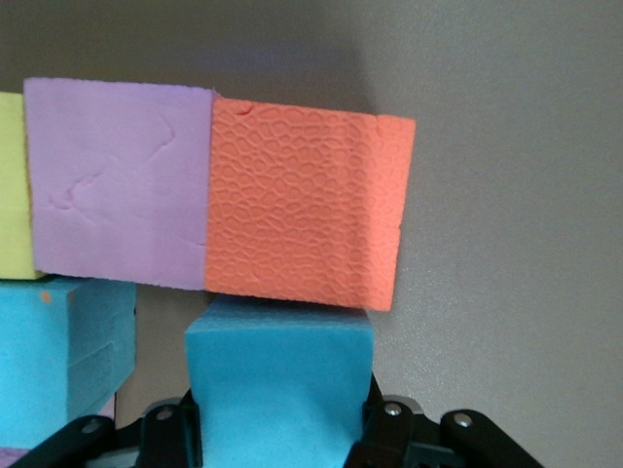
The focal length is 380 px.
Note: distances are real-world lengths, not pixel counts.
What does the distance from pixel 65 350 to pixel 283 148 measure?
0.340 feet

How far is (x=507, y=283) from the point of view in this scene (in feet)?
0.57

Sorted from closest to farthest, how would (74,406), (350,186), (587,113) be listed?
(350,186), (74,406), (587,113)

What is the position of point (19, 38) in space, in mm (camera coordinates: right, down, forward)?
(-135, -90, 172)

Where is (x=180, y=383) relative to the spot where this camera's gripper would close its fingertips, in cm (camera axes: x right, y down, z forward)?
(-5.8, 1.6, 2.8)

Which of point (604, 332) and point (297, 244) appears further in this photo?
point (604, 332)

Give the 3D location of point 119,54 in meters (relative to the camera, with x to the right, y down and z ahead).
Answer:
(-0.089, -0.083, 0.170)

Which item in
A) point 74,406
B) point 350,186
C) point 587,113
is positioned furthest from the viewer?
point 587,113

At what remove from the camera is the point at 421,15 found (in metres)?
0.16

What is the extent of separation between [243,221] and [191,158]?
25 mm

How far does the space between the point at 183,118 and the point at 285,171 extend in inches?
1.37

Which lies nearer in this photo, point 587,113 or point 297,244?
point 297,244

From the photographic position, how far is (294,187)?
0.366 feet

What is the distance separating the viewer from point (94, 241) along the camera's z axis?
0.12 metres

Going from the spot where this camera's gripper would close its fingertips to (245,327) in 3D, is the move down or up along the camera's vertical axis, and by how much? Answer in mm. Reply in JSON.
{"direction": "up", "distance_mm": 32}

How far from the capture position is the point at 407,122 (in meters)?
0.11

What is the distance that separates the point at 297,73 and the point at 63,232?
11.2cm

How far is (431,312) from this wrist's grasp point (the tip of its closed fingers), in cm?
7.2

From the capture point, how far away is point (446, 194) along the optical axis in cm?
16.9

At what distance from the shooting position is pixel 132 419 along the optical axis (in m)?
0.20

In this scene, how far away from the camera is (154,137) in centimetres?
11.4

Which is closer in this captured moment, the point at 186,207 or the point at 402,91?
the point at 186,207

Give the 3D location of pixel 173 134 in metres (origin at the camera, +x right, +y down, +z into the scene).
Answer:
(-0.042, -0.031, 0.113)

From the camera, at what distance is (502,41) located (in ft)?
0.52

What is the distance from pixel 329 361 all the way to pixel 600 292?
0.14 metres

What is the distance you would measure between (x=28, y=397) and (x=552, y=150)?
22.8 cm

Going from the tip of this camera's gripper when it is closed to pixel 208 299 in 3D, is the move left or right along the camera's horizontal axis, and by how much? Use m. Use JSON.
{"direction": "left", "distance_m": 0.041}
